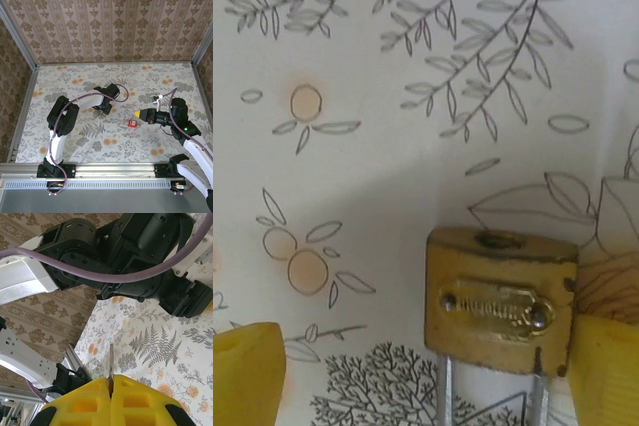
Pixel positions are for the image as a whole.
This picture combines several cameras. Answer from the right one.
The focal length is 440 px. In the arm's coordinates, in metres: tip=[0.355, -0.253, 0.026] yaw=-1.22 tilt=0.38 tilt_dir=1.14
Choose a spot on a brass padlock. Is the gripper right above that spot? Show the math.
Brass padlock: pixel (501, 298)
Going straight down, the gripper lands at: (420, 340)
Error right in the image ≈ 0.018 m
Error up in the image ≈ 0.014 m
Image right, in the arm's axes = (cos(yaw), sin(yaw)) = (cos(-1.22), sin(-1.22)) = (0.344, -0.939)
Image up, in the arm's axes = (-sin(yaw), cos(yaw)) = (0.939, 0.344)
Move = error right · image right + error up · image up = 0.018 · (0.344, -0.939) + 0.014 · (0.939, 0.344) = (0.019, -0.012) m
Goal = tip + move = (0.355, -0.253) + (0.019, -0.012) = (0.374, -0.265) m
Length of the move = √(0.019² + (-0.012)²) = 0.022 m
Lined up (within 0.02 m)? 0.022 ≥ 0.02, so no
